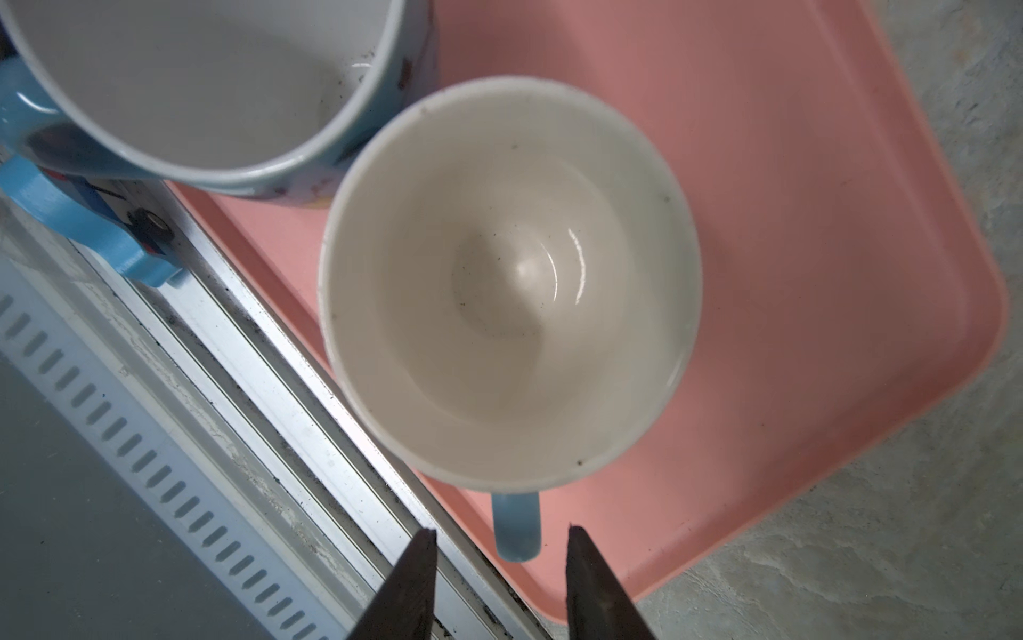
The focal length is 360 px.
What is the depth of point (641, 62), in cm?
16.3
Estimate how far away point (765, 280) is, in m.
0.180
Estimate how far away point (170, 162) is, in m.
0.077
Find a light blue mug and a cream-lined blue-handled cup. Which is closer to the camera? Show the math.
Light blue mug: at (101, 112), depth ≈ 7.6 cm
Cream-lined blue-handled cup: at (513, 285), depth ≈ 17.1 cm
Compare the depths: 7.6 < 17.1
Closer to the camera: light blue mug
